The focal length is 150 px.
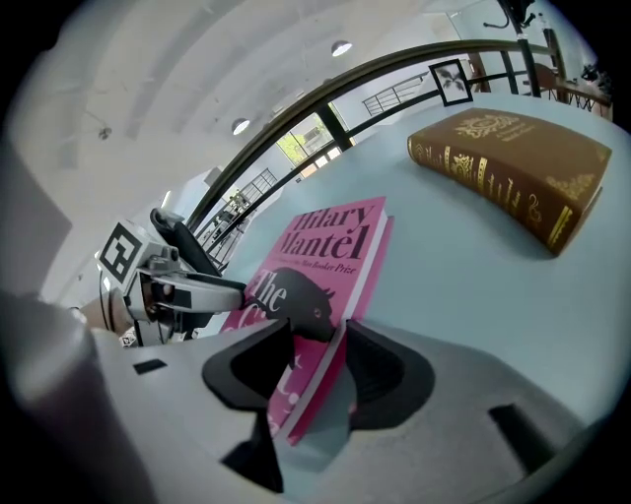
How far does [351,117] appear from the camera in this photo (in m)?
5.060

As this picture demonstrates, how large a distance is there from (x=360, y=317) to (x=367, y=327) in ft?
0.101

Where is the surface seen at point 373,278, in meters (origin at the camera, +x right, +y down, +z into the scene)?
(0.050, 0.028, 0.129)

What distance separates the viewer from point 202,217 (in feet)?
2.558

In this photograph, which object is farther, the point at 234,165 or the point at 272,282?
the point at 234,165

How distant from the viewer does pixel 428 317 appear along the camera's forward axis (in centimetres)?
8.5

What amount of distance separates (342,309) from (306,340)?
1.54 inches

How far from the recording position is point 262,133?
0.533m

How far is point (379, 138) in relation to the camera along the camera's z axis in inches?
15.85

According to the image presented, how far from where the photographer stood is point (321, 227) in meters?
0.179

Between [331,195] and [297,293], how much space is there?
9.54 inches

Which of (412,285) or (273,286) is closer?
(412,285)

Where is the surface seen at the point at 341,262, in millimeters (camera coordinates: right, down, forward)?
(22, 13, 133)

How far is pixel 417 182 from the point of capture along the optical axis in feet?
0.573

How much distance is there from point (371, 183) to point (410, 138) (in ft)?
0.326

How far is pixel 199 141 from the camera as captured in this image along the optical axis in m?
3.208

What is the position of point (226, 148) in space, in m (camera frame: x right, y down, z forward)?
(-3.307, -3.617, 4.325)

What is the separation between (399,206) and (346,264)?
4.33 inches

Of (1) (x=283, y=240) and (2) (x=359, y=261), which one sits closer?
(2) (x=359, y=261)

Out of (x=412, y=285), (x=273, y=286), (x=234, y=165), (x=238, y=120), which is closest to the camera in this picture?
(x=412, y=285)

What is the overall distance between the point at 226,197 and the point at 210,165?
51.72 inches

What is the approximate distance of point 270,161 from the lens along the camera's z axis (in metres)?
6.058

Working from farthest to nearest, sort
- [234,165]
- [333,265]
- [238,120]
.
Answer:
[238,120] > [234,165] > [333,265]
